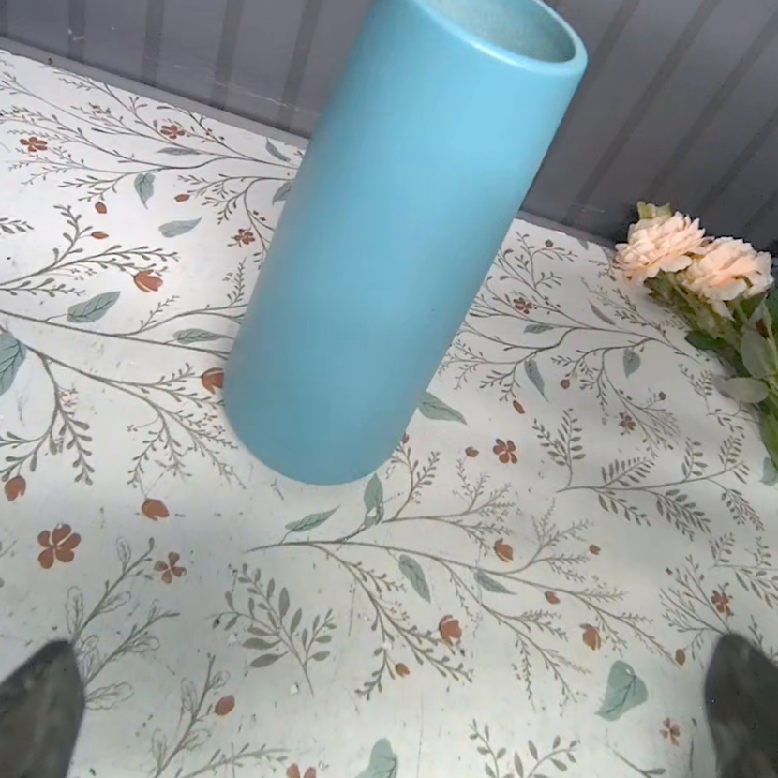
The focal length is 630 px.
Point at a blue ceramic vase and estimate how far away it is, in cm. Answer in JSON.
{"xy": [461, 75], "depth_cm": 18.2}
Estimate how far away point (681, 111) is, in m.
0.538
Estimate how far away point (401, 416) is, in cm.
29.5
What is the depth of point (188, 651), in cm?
25.0
